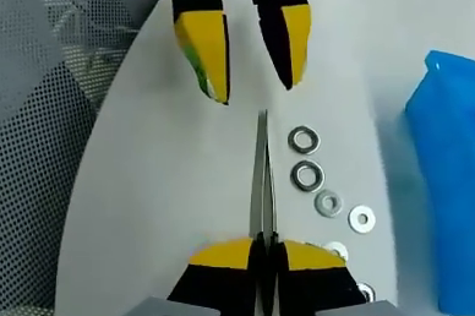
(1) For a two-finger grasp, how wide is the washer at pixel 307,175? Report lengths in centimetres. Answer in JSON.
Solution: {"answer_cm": 2.0}
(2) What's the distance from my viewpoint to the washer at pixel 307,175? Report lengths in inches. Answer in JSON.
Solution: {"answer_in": 5.8}
